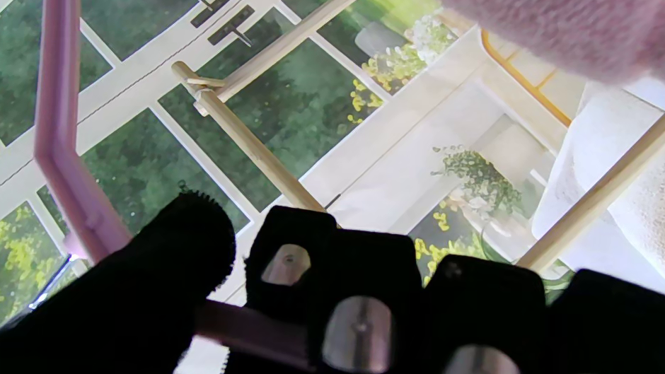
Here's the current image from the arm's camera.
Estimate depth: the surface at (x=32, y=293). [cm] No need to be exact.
Roughly 44 cm.

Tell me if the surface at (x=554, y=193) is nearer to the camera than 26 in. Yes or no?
yes

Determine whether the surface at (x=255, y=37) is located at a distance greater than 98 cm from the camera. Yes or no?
no

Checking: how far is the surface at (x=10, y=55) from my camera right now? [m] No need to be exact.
The camera is 0.55 m from the surface at (x=10, y=55).

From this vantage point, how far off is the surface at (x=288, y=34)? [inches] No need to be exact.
15 in from the camera.

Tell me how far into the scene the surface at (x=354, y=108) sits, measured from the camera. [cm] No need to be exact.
About 50 cm from the camera.

